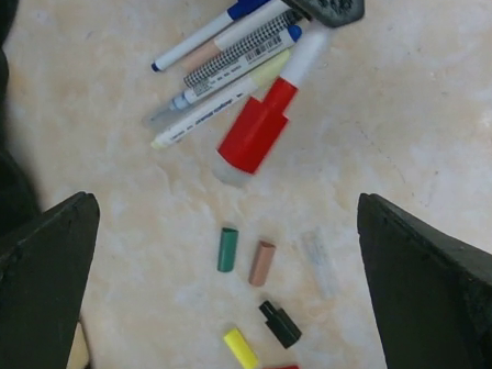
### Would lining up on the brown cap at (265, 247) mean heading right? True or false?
true

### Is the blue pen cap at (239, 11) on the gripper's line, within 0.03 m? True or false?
false

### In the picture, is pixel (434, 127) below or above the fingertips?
above

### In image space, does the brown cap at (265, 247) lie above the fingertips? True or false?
false

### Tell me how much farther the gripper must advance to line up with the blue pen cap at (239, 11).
19.8 cm

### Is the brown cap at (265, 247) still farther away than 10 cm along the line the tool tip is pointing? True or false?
false

